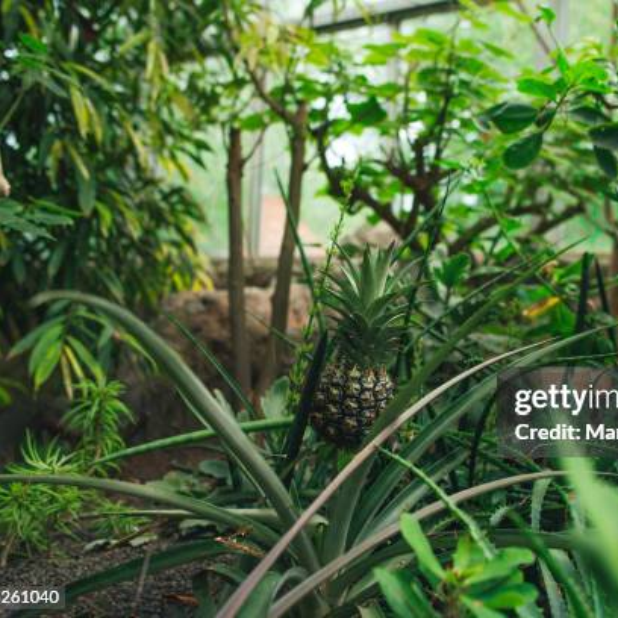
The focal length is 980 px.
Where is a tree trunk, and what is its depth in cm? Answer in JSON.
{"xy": [288, 246], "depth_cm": 215.8}
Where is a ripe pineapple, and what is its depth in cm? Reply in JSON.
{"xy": [359, 347], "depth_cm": 129.7}
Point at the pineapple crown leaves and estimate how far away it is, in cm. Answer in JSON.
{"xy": [367, 305], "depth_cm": 127.6}
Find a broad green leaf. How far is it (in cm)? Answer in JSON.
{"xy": [614, 529], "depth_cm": 67.7}
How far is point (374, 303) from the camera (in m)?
1.261
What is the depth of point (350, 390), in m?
1.260
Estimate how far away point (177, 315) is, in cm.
307.5
